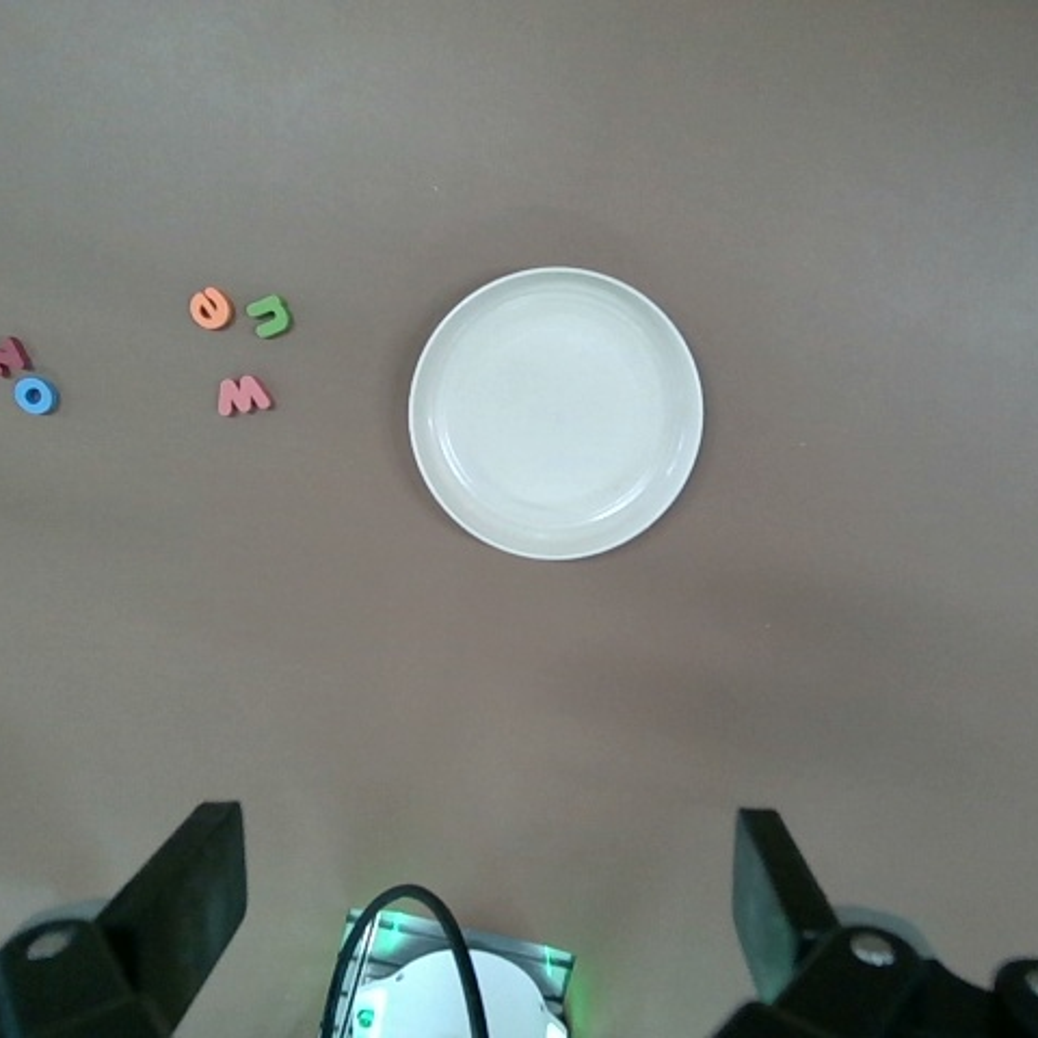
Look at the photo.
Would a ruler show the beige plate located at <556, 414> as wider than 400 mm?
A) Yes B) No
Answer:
B
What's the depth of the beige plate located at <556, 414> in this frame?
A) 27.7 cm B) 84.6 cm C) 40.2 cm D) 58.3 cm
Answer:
D
